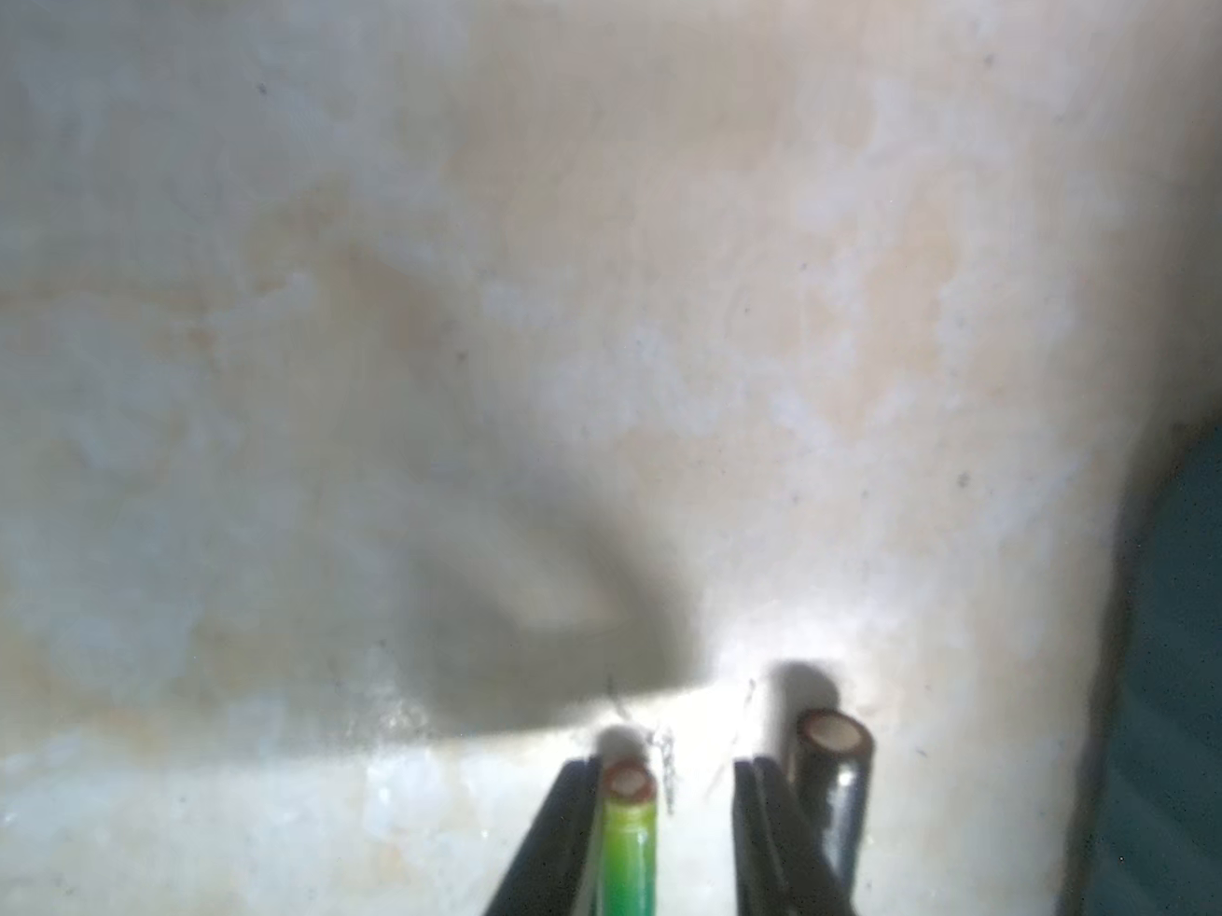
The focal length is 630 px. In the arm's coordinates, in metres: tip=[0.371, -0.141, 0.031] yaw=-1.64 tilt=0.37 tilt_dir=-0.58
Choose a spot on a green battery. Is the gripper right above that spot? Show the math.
Green battery: at (631, 860)
Spot straight below the gripper: (668, 727)
Offset right in the picture ~ -0.008 m
Offset up in the picture ~ -0.016 m
Picture right, in the arm's axes = (cos(yaw), sin(yaw)) = (cos(-1.64), sin(-1.64)) = (-0.069, -0.998)
Picture up, in the arm's axes = (-sin(yaw), cos(yaw)) = (0.998, -0.069)
Move = offset right * picture right + offset up * picture up = -0.008 * (-0.069, -0.998) + (-0.016) * (0.998, -0.069) = (-0.015, 0.009) m
New position = tip + move = (0.371, -0.141) + (-0.015, 0.009) = (0.356, -0.132) m
Distance to move = sqrt((-0.015)**2 + 0.009**2) = 0.017 m
Lined up (within 0.02 m)? 0.017 < 0.02, so yes
